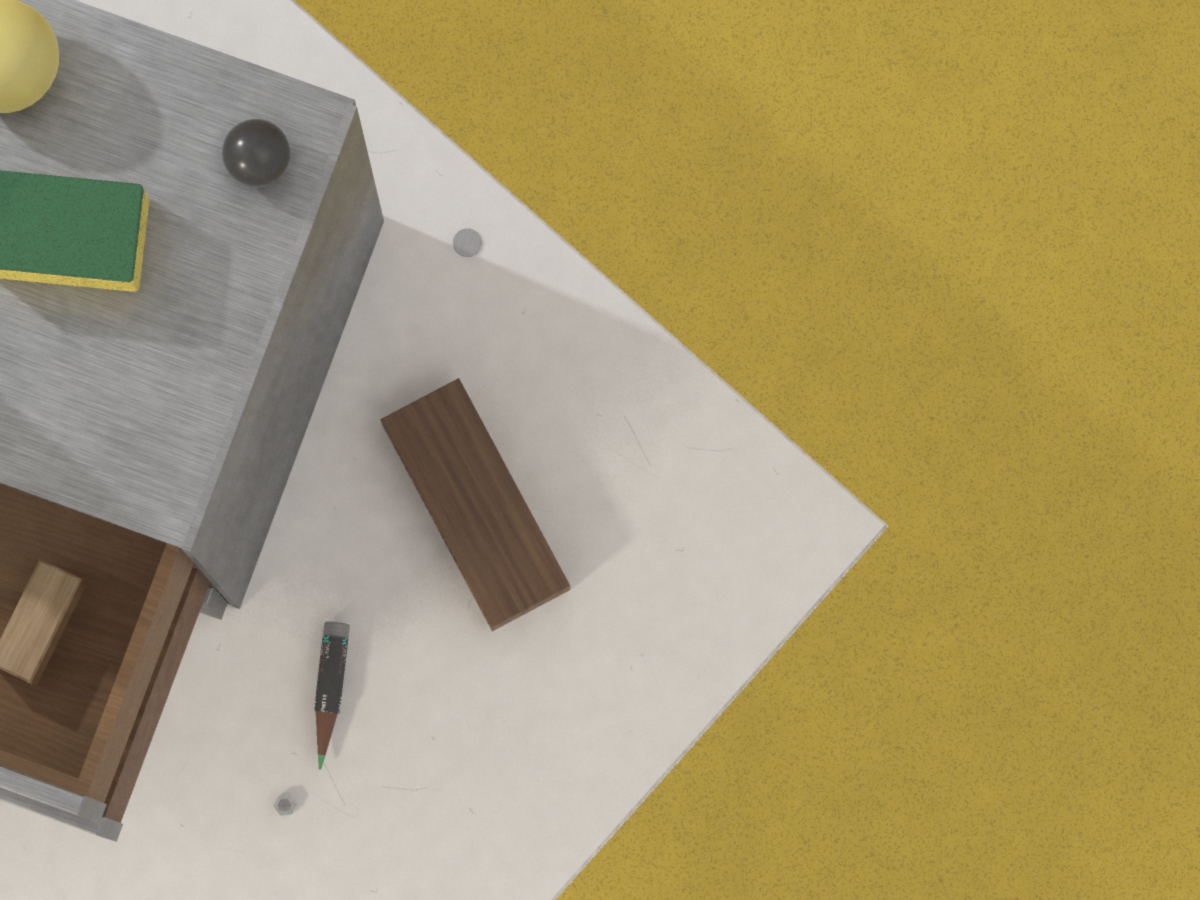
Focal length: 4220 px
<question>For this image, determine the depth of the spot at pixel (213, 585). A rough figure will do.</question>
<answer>~268 cm</answer>
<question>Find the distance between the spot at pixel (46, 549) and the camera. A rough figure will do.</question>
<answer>~256 cm</answer>
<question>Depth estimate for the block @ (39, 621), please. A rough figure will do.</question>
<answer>~253 cm</answer>
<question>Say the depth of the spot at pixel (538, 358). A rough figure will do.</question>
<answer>~283 cm</answer>
